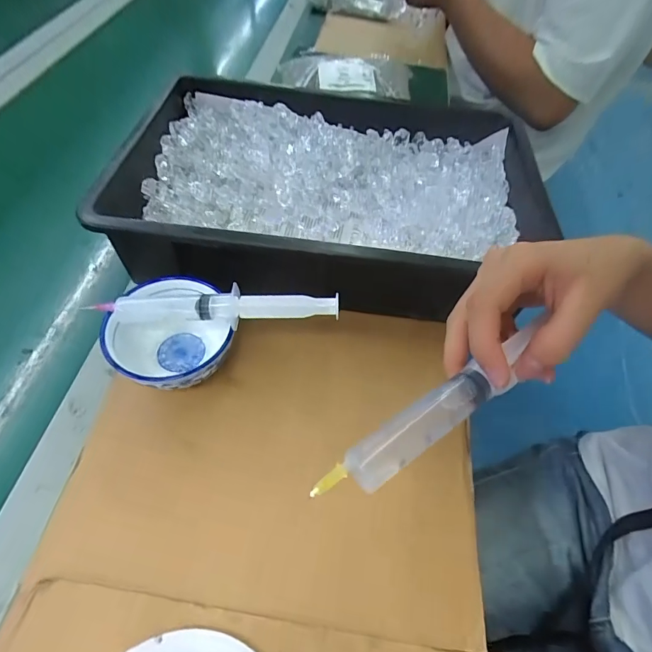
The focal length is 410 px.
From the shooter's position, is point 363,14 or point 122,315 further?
point 363,14

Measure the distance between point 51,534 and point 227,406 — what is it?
0.476 feet

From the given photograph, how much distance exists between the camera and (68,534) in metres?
0.283

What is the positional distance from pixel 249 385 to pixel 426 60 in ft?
3.366

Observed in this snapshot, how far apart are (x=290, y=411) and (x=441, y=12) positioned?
798 millimetres

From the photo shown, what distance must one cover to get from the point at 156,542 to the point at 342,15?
46.76 inches

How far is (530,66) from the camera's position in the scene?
0.634 metres

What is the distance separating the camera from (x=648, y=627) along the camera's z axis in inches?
13.62

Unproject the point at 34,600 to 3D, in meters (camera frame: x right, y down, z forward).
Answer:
(-0.182, 0.172, 0.260)

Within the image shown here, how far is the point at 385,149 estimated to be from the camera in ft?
1.667

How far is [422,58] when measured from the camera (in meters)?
1.014

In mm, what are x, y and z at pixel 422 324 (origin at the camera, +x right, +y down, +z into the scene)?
(96, -1, 413)

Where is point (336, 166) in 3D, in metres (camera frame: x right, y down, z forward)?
(0.013, -0.194, 0.503)

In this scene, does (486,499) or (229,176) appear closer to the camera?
(486,499)

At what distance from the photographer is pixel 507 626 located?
0.380 m

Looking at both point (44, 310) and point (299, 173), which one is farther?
point (44, 310)

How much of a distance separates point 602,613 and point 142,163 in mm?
604

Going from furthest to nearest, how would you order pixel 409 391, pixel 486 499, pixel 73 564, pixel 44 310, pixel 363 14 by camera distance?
pixel 44 310 → pixel 363 14 → pixel 486 499 → pixel 409 391 → pixel 73 564

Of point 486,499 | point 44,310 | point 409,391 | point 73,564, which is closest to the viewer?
point 73,564

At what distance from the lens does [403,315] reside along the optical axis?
41.3 centimetres

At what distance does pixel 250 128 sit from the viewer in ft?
1.641

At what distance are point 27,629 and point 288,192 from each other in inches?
17.00

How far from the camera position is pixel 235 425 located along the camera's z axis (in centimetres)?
35.4
